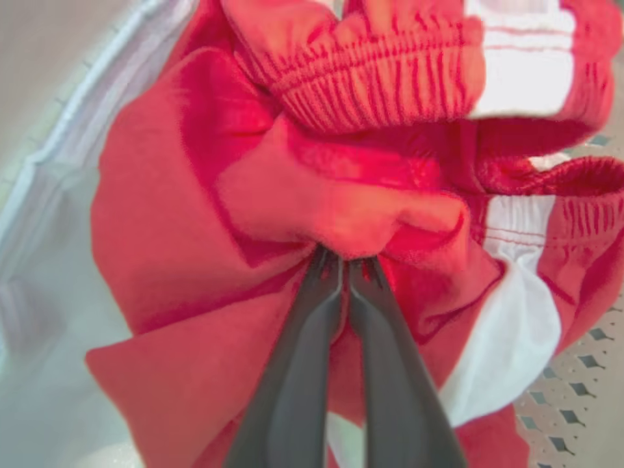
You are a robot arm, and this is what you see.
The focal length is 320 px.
Prompt: From this vantage point, how far off is the surface at (91, 121) (inches)?
Response: roughly 3.7 inches

Prompt: For the log: distance between the surface at (91, 121) and the surface at (33, 73) (inches)?
Response: roughly 0.7 inches

Prompt: distance camera the surface at (13, 406)
[inches]
Response: roughly 4.0 inches

